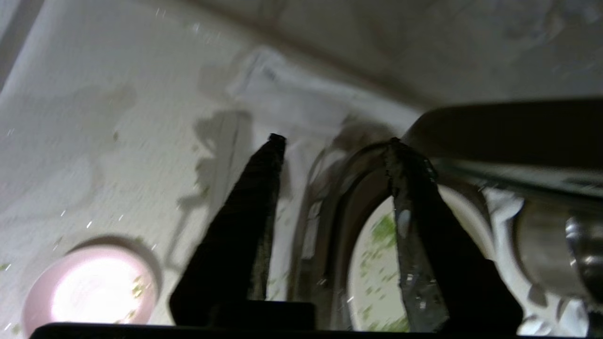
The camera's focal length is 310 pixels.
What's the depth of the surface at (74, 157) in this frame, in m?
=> 0.358
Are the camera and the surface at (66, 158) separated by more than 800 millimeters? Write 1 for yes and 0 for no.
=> 0
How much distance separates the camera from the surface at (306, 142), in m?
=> 0.498
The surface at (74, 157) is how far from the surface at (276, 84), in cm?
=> 29.4
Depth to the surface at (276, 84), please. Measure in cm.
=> 49.6
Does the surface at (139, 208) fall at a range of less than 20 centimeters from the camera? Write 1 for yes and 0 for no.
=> 0
